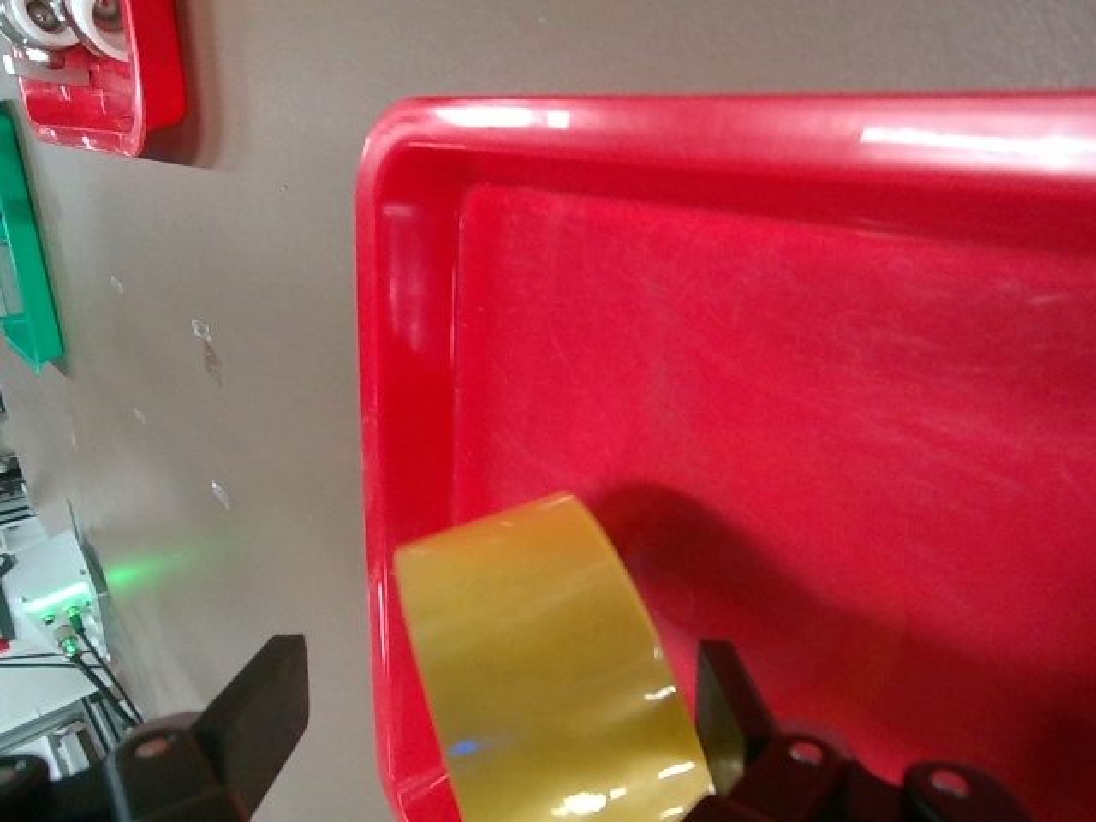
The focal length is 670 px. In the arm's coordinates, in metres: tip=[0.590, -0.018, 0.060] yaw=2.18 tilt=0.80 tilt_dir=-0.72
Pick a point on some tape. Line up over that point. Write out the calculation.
Tape: pixel (557, 706)
Spot straight below the gripper: (653, 565)
Gap right in the image ≈ 0.026 m (measured parallel to the ground, though from here the point appears left of the landing spot)
Gap up in the image ≈ 0.006 m (measured parallel to the ground, though from here the point appears below the landing spot)
Image right, in the arm's axes = (cos(yaw), sin(yaw)) = (cos(2.18), sin(2.18)) = (-0.572, 0.820)
Image up, in the arm's axes = (-sin(yaw), cos(yaw)) = (-0.820, -0.572)
Move = gap right × image right + gap up × image up = 0.026 × (-0.572, 0.820) + 0.006 × (-0.820, -0.572) = (-0.020, 0.018) m
New position = tip + move = (0.590, -0.018) + (-0.020, 0.018) = (0.570, 0.000) m
Length of the move = √((-0.020)² + 0.018²) = 0.027 m
Lined up already (within 0.02 m)? 0.027 ≥ 0.02, so no
